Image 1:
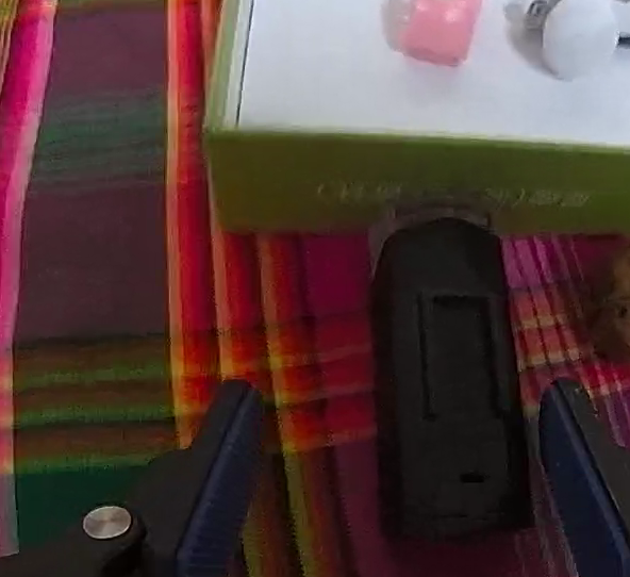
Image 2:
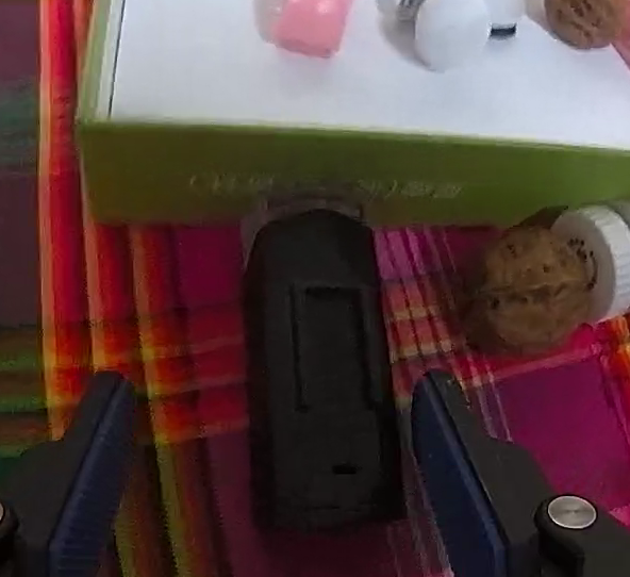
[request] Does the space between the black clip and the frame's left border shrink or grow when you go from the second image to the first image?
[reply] Grow
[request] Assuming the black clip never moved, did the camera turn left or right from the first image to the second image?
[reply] Right
